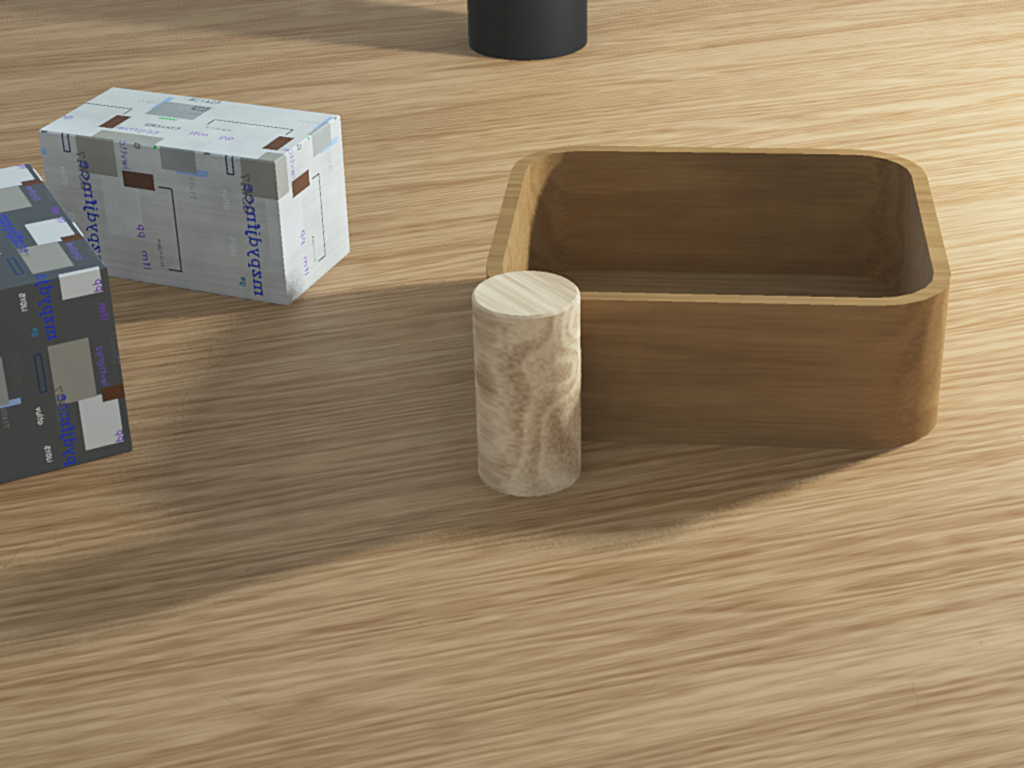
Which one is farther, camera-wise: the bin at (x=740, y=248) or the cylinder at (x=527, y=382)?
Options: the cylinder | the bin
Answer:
the bin
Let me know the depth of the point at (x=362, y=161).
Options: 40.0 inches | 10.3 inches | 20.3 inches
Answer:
40.0 inches
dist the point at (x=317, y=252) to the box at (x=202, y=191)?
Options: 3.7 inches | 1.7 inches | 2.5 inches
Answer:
2.5 inches
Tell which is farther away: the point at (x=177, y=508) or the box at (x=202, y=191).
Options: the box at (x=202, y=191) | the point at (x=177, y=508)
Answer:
the box at (x=202, y=191)
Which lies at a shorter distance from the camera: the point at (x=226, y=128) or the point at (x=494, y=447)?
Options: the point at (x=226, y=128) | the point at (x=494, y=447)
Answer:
the point at (x=494, y=447)
